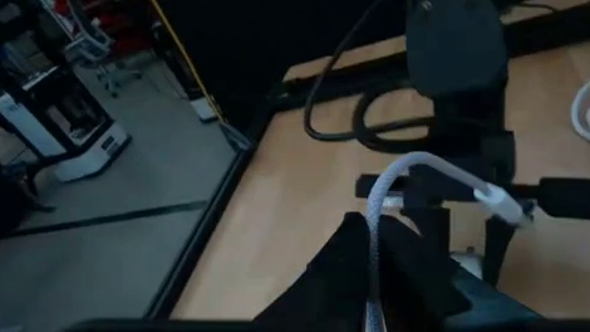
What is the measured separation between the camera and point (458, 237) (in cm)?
38.0

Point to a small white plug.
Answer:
(505, 201)

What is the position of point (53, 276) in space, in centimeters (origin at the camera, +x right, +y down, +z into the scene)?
(-132.2, 60.3, 234.5)

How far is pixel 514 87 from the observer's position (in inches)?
20.06

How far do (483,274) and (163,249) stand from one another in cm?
199.1

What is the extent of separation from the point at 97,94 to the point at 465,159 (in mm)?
4401

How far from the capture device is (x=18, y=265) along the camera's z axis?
2.605 metres

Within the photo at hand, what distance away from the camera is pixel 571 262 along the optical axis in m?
0.314

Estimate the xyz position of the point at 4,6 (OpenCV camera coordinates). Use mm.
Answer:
(-1782, -979, 2624)

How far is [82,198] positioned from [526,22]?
3.017 m

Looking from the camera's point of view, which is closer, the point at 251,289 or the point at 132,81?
the point at 251,289

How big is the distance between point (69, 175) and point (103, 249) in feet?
3.689

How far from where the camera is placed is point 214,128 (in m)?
2.886

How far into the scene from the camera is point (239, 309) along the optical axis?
1.429 ft

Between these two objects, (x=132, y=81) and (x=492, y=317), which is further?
(x=132, y=81)

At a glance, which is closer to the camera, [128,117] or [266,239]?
[266,239]

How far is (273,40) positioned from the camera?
1.316 meters

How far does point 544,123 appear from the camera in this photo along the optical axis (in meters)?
0.439
